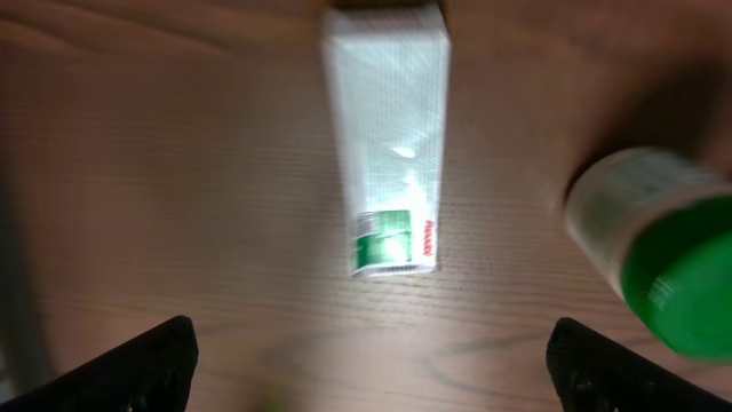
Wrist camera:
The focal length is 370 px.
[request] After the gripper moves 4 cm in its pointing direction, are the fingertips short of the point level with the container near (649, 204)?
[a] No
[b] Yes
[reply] b
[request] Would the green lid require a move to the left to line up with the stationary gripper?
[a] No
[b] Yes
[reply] b
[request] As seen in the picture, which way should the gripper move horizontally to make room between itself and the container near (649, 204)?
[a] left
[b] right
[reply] a
